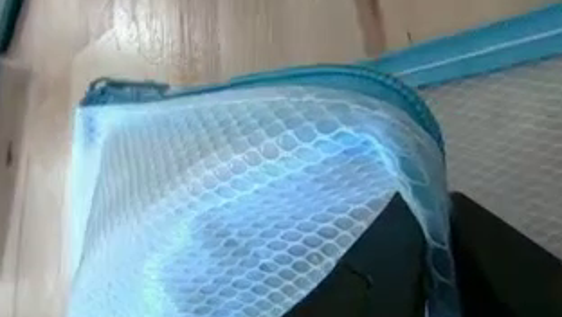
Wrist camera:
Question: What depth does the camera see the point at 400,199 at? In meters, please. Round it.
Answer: 0.10

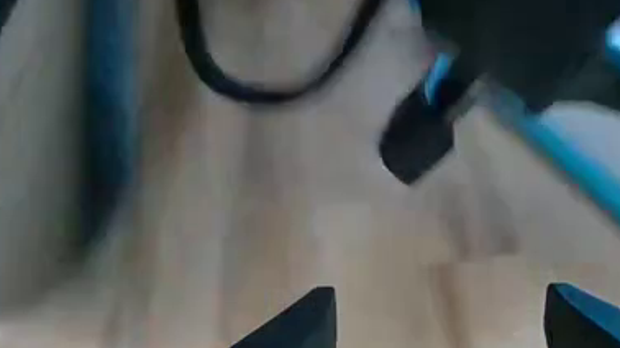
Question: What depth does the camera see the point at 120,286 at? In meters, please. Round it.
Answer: 0.24

